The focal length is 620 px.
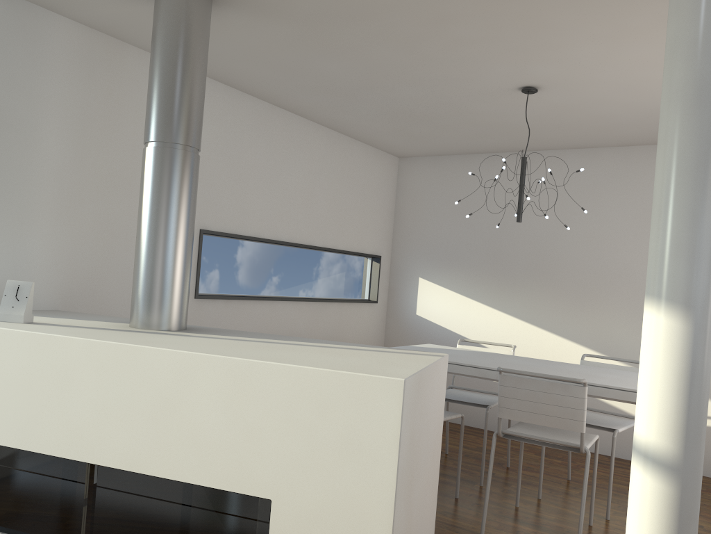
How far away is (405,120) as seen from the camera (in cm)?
416

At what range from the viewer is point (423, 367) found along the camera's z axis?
1911 mm

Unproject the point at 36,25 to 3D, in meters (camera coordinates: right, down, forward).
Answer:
(-1.42, -1.14, 2.73)

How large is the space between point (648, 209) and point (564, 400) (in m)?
2.26

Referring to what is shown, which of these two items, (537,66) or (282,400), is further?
(537,66)

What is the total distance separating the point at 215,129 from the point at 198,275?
0.87 m

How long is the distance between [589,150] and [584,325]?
1.28 meters

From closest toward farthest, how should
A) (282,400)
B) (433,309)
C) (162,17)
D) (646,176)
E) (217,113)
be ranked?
(282,400) < (162,17) < (217,113) < (646,176) < (433,309)

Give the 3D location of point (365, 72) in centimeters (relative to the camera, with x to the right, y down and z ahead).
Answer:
(5, -112, 327)

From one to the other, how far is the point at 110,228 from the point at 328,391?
75.2 inches

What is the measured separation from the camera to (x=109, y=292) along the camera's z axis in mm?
3128

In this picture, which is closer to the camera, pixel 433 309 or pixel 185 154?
pixel 185 154

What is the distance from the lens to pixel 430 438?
2.10 m

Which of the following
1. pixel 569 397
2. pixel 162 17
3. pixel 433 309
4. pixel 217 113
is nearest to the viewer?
pixel 162 17

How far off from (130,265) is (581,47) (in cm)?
243

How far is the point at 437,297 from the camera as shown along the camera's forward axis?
5152 millimetres

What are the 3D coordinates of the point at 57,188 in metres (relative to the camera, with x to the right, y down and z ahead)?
(-1.39, -0.44, 2.87)

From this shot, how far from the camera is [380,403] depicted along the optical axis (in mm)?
1661

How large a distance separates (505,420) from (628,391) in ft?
7.33

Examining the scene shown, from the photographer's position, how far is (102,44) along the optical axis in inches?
118

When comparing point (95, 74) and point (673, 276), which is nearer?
point (673, 276)

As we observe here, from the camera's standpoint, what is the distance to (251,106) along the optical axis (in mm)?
3874

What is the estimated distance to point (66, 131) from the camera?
2882mm
